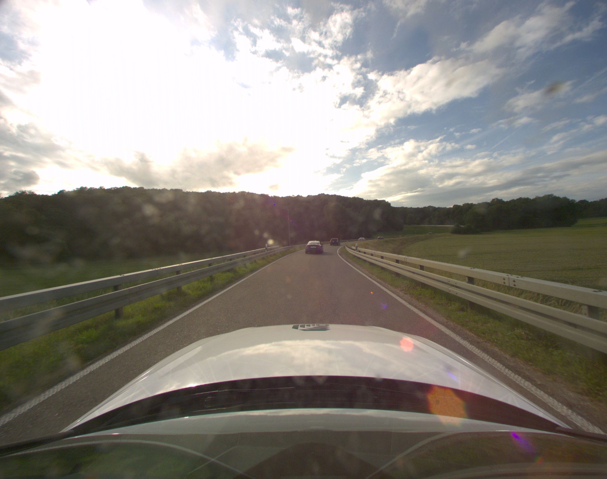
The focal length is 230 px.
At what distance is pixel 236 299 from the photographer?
6420mm

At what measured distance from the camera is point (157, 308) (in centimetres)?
543

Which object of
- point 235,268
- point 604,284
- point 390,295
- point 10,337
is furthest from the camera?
point 604,284

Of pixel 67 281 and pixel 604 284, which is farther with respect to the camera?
pixel 67 281

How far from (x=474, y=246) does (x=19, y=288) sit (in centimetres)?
10076

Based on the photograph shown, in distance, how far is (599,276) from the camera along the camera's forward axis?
27.6 meters

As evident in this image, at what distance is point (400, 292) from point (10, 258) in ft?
374

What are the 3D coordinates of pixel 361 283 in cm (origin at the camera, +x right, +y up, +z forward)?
(198, -165, 831)

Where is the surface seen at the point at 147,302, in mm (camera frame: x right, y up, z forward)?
(-3318, -1324, 4710)

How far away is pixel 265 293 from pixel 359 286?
317 centimetres

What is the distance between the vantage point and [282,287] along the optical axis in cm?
791

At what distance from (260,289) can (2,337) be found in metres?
5.46

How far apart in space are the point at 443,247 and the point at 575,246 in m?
28.4

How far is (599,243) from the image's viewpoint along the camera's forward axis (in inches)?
2465

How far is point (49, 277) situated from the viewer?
43.8m

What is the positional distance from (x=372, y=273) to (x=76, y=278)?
56.9 metres

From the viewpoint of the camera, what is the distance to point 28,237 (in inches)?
2885

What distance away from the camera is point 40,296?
2882 cm

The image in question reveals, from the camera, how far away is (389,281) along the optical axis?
8.16 metres

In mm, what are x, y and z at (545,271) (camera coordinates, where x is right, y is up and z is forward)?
(33899, -4695, 32388)

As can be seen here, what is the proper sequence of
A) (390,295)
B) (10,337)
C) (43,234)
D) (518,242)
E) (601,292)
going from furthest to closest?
1. (43,234)
2. (518,242)
3. (601,292)
4. (390,295)
5. (10,337)

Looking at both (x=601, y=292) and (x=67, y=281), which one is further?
(x=67, y=281)

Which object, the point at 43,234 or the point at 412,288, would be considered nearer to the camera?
the point at 412,288
